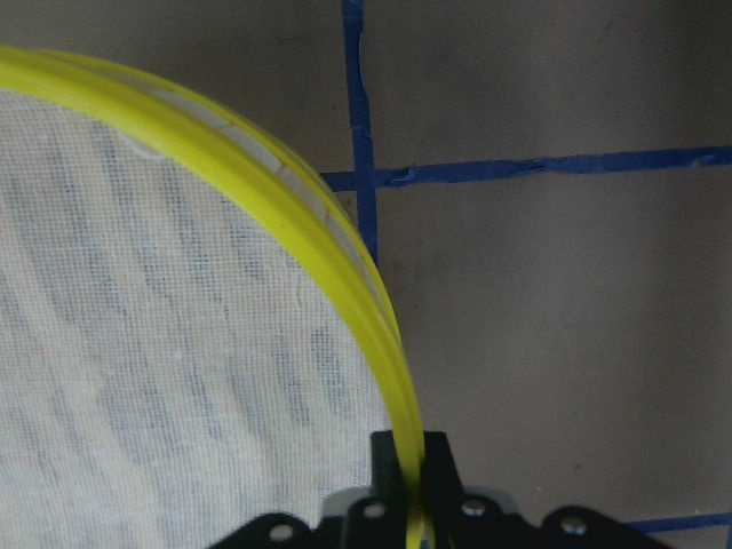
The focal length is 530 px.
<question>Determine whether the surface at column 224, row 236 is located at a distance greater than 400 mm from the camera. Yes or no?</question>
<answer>no</answer>
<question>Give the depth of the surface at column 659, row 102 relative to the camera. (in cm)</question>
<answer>about 26.5 cm</answer>
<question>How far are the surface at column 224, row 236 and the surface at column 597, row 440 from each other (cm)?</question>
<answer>about 26.3 cm</answer>
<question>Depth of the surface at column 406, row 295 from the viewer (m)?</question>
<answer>about 0.290 m</answer>
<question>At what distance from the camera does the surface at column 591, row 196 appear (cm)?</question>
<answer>about 27.8 cm</answer>
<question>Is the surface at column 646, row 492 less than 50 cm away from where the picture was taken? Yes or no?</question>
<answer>yes</answer>
